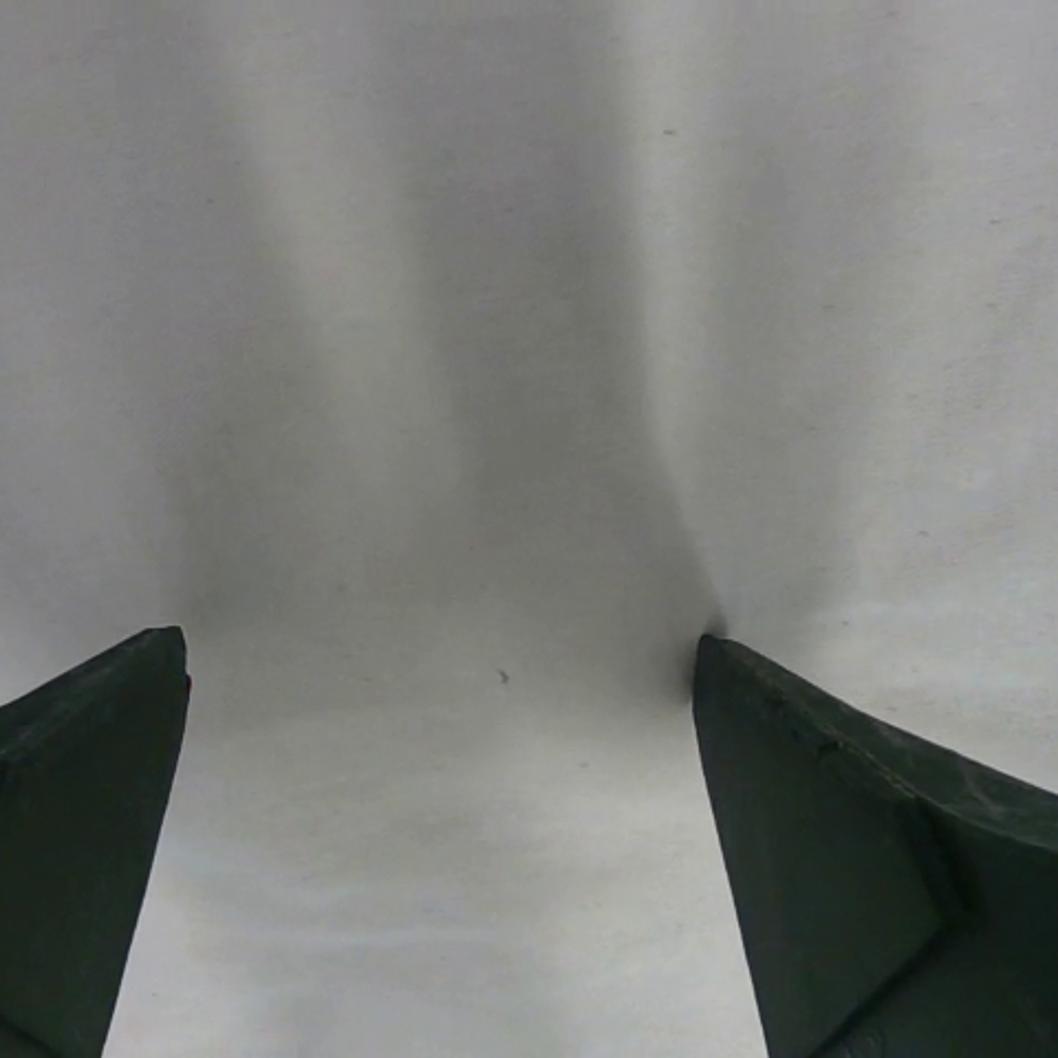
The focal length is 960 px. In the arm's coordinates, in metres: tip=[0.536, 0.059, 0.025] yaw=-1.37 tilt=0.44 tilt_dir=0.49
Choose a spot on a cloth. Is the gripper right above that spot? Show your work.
Cloth: pixel (441, 342)
Going straight down, the gripper lands at: (438, 636)
Gap right in the image ≈ 0.001 m
Gap up in the image ≈ 0.048 m
Image right, in the arm's axes = (cos(yaw), sin(yaw)) = (cos(-1.37), sin(-1.37)) = (0.199, -0.980)
Image up, in the arm's axes = (-sin(yaw), cos(yaw)) = (0.980, 0.199)
Move = gap right * image right + gap up * image up = 0.001 * (0.199, -0.980) + 0.048 * (0.980, 0.199) = (0.047, 0.009) m
New position = tip + move = (0.536, 0.059) + (0.047, 0.009) = (0.583, 0.068) m
Length of the move = sqrt(0.047^2 + 0.009^2) = 0.048 m
Lined up (within 0.02 m)? 0.048 >= 0.02, so no
